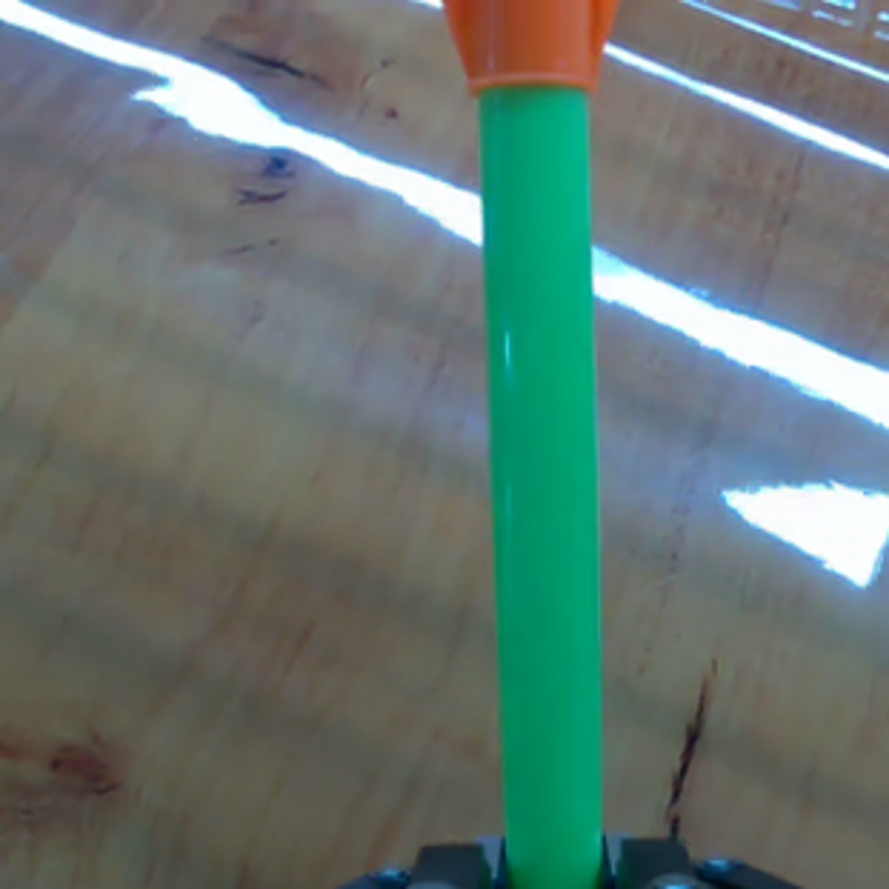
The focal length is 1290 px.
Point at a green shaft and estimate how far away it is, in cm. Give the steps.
Location: (530, 115)
Endpoints: (494, 496), (596, 493)
Size in pixels = √((596 − 494)² + (496 − 493)²) = 102 px
True size ≈ 1.1 cm
Depth = focal length × true size ÷ size in pixels = 1290 × 1.1 ÷ 102 = 13.9 cm
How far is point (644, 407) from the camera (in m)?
0.36
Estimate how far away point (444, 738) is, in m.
0.32
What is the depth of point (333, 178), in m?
0.39
